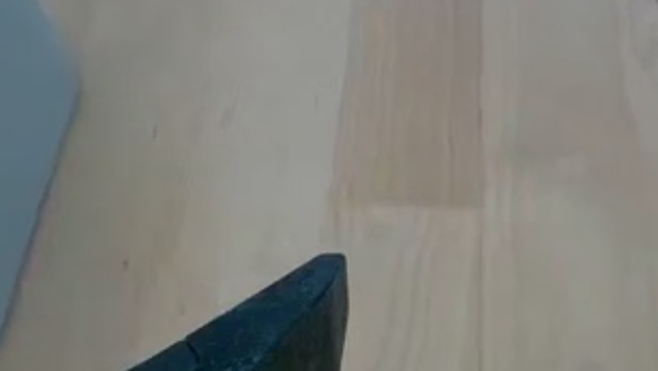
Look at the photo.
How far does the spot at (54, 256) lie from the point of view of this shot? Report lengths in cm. 22 centimetres.
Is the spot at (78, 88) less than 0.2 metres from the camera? no
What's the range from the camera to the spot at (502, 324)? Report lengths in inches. Approximately 7 inches.
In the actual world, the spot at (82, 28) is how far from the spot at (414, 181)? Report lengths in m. About 0.14 metres, straight-line.
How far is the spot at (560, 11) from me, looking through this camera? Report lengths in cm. Looks like 24 centimetres.
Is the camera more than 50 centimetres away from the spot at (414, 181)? no
